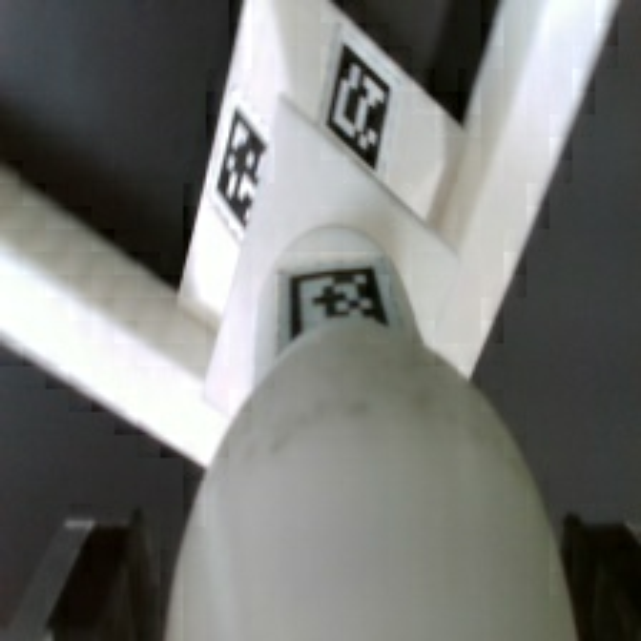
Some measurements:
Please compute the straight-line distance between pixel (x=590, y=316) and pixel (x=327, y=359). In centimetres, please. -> about 19cm
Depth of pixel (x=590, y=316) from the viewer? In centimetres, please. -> about 20cm
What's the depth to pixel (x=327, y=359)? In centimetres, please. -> about 6cm
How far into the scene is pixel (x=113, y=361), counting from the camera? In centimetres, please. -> about 16cm
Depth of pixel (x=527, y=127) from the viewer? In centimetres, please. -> about 15cm
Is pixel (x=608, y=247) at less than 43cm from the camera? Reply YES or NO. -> YES
